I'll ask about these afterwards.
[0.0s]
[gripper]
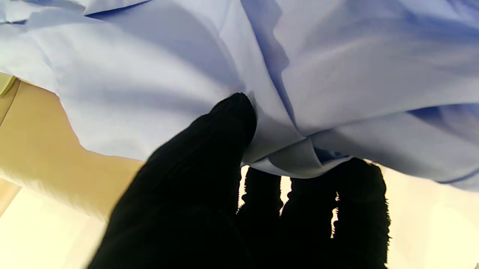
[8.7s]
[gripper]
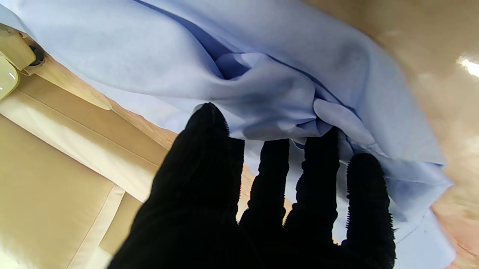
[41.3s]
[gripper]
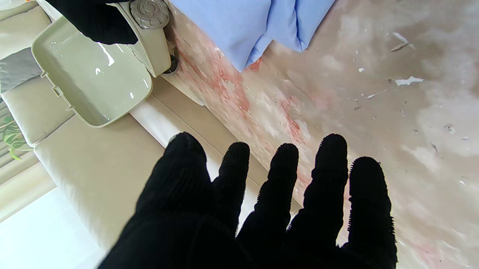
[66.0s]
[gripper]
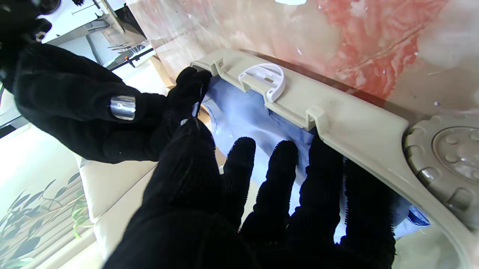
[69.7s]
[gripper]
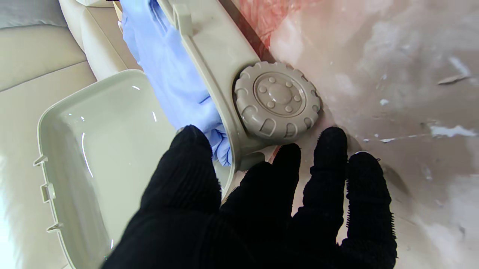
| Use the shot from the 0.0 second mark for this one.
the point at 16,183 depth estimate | 39.9 cm |
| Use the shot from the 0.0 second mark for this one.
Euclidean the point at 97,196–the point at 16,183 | 17.6 cm |
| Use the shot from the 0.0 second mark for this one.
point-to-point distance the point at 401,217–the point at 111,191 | 52.4 cm |
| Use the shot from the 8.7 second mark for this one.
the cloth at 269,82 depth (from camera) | 10.2 cm |
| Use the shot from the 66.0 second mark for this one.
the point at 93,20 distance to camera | 203.1 cm |
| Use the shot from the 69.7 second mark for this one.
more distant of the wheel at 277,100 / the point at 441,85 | the wheel at 277,100 |
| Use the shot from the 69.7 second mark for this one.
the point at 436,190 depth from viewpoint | 10.0 cm |
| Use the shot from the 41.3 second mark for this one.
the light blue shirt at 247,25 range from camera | 13.5 cm |
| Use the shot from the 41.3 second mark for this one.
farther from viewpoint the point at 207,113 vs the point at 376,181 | the point at 207,113 |
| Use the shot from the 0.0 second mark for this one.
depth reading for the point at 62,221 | 39.8 cm |
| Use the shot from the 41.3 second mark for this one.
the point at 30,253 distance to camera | 40.2 cm |
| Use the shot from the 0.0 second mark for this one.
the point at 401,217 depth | 34.0 cm |
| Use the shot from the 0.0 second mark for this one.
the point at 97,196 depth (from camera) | 39.0 cm |
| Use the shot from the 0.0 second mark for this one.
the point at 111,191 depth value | 39.2 cm |
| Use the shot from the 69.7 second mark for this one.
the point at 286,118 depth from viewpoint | 12.2 cm |
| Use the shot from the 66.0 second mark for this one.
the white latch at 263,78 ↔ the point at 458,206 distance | 11.7 cm |
